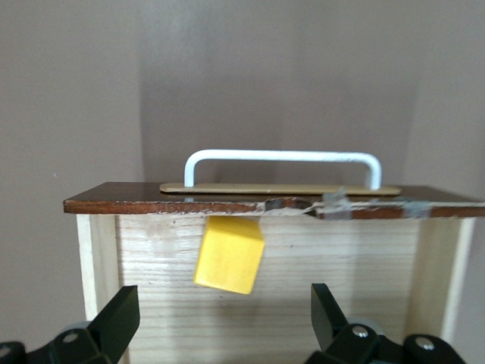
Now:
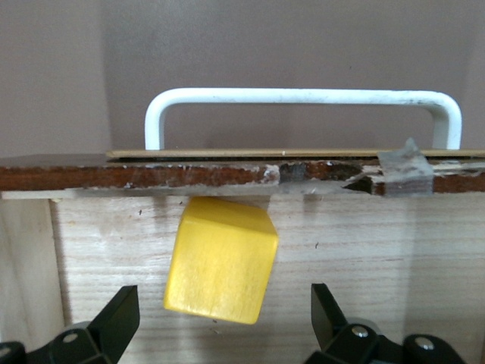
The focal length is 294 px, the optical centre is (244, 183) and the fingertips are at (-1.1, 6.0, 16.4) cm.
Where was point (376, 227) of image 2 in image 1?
[332, 235]
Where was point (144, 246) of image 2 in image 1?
[175, 245]
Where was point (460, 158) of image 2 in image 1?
[376, 196]
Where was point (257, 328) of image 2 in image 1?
[249, 302]
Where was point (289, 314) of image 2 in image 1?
[272, 293]
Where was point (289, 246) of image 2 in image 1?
[273, 246]
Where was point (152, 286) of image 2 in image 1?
[180, 271]
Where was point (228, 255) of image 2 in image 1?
[234, 251]
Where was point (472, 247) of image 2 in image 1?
[397, 250]
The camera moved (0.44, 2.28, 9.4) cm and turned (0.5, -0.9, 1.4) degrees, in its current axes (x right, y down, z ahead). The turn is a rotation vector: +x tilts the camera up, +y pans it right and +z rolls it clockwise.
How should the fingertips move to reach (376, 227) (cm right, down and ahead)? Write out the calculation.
Same point in image 1: (332, 235)
Lens distortion: small
Corrected for the turn = (332, 235) rotated by (-0.5, 0.9, -1.4) degrees = (338, 236)
Parallax in x = 338 - 376 = -38 px
Pixels from centre = 338 - 244 = 94 px
Depth = (focal length × move right - pixels from centre × move ahead) / parallax = (294 × 0.44 - 94 × 9.4) / (-38) = (129.36 - 883.6) / (-38) = -754.24 / (-38) = 19.8 cm
Right of the camera = (x - centre x) × depth / focal length = (376 - 244) × 19.8 / 294 = 8.9 cm
Down from the camera = (y - centre y) × depth / focal length = (227 - 183) × 19.8 / 294 = 3.0 cm
From the fingertips = (right, down, depth) - fingertips = (8.9, 3.0, 19.8) - (-1.1, 6.0, 16.4) = (10.0, -3.0, 3.4) cm
Between the fingers? no
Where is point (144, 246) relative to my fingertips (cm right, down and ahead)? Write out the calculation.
Same point in image 1: (175, 245)
Lens distortion: small
Corrected for the turn = (175, 245) rotated by (-0.5, 0.9, -1.4) degrees = (181, 249)
Parallax in x = 181 - 144 = 37 px
Pixels from centre = 181 - 244 = -63 px
Depth = (focal length × move right - pixels from centre × move ahead) / parallax = (294 × 0.44 - (-63) × 9.4) / 37 = (129.36 - (-592.2)) / 37 = 721.56 / 37 = 19.5 cm
Right of the camera = (x - centre x) × depth / focal length = (144 - 244) × 19.5 / 294 = -6.6 cm
Down from the camera = (y - centre y) × depth / focal length = (246 - 183) × 19.5 / 294 = 4.2 cm
From the fingertips = (right, down, depth) - fingertips = (-6.6, 4.2, 19.5) - (-1.1, 6.0, 16.4) = (-5.5, -1.8, 3.1) cm
Between the fingers? no
